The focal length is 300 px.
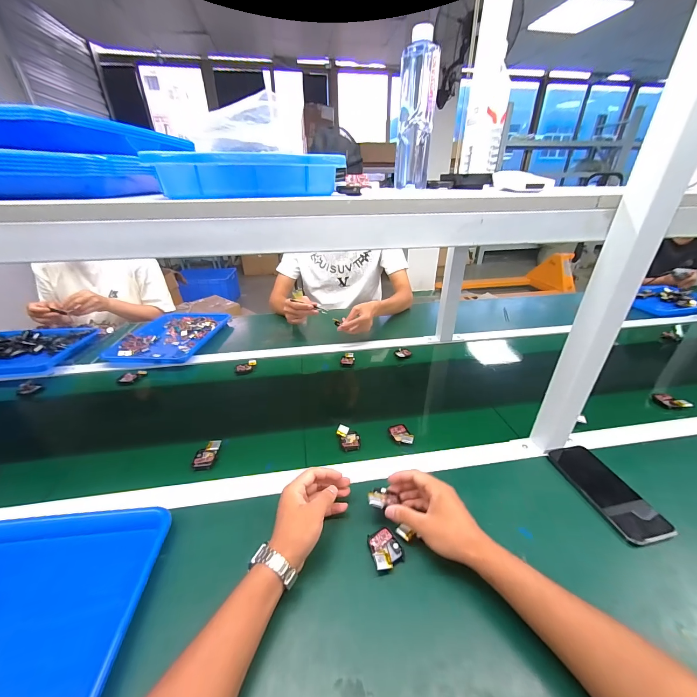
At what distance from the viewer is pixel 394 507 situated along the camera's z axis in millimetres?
405

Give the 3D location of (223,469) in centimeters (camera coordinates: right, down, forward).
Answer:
(-21.4, 20.8, 51.7)

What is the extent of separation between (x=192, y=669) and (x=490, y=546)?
313 mm

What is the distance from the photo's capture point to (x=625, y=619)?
0.342 meters

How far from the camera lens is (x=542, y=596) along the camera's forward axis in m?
0.302

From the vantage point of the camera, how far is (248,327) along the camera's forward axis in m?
1.029

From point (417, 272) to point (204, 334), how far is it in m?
2.165

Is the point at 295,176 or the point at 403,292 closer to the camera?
the point at 295,176

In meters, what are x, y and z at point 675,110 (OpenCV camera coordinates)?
(0.340, -0.247, 0.314)

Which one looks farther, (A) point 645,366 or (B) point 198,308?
(B) point 198,308

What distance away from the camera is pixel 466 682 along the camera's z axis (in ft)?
0.970

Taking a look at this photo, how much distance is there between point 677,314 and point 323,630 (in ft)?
4.582

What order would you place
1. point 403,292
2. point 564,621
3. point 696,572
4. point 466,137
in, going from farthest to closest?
1. point 403,292
2. point 466,137
3. point 696,572
4. point 564,621

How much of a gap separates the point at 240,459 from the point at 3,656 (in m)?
0.303

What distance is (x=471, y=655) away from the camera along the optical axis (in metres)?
0.311

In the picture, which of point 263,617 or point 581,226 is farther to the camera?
point 581,226

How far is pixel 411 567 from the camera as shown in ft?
1.250

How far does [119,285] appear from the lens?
3.375ft

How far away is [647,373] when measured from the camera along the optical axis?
1.399 meters

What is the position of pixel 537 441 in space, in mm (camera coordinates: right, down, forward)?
(340, 167, 542)

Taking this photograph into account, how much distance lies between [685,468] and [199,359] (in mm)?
1017

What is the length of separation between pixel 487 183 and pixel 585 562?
59.1 centimetres

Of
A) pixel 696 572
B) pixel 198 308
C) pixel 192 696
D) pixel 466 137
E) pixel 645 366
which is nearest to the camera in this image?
pixel 192 696
